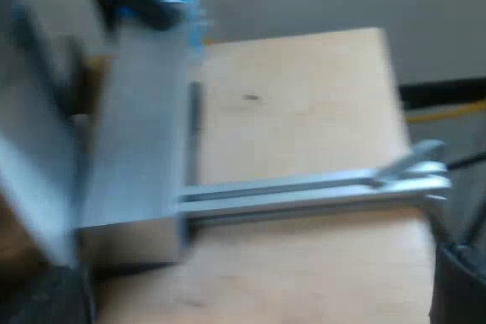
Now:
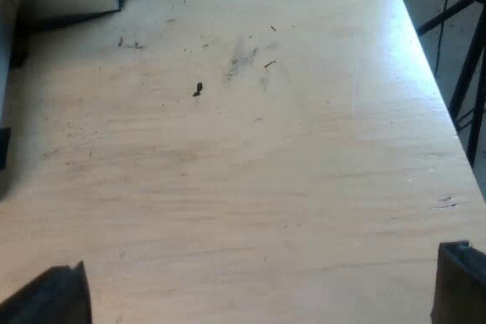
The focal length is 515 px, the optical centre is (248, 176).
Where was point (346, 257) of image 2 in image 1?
out of view
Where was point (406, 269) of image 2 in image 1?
out of view
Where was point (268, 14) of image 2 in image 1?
[322, 280]
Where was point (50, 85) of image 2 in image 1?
out of view
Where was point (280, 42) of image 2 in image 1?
[333, 315]
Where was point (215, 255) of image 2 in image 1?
out of view
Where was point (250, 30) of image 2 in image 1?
[306, 297]
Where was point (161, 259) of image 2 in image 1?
out of view
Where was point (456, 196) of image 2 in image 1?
out of view
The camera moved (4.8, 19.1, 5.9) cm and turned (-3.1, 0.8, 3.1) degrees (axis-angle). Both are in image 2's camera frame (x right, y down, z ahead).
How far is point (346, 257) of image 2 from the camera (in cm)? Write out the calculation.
In image 1: out of view, so can't triangulate
Depth by eye ≈ 29.0 cm
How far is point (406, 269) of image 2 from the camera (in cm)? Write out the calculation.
In image 1: out of view, so can't triangulate
Depth by eye ≈ 28.3 cm
